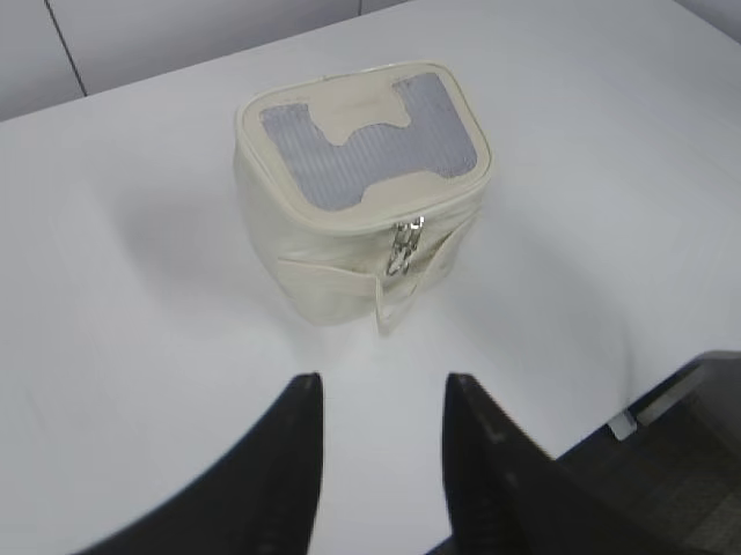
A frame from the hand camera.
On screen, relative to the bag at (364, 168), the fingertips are lower.
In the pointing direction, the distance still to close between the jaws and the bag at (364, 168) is 298 mm.
